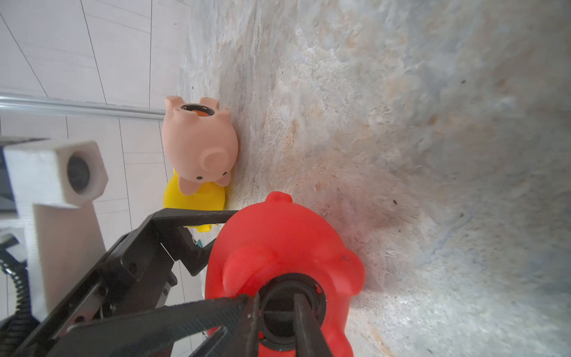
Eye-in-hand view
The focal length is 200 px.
- Please estimate how far the spot at 384,169 lies from the spot at 88,217. Answer in cm. Format: JSON
- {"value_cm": 19.6}
- Please tell me the depth of the spot at 322,160 as seen from the camera. Answer in cm. Format: JSON
- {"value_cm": 17.9}
- What's the camera's distance to the spot at 88,217 (cm)? Format: JSON
- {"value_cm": 12.8}
- Calculate the distance from the spot at 280,298 to the spot at 61,123. Answer in cm. Format: JSON
- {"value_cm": 89.8}
- Find the distance between the spot at 61,123 and the camera. Answer in cm. Format: JSON
- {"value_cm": 63.2}
- What's the distance from my viewpoint to the spot at 384,169 (cm)? Format: JSON
- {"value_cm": 13.6}
- Next: the spot at 277,304 or the spot at 401,142, which is closer to the camera? Format: JSON
- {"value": "spot at 277,304"}
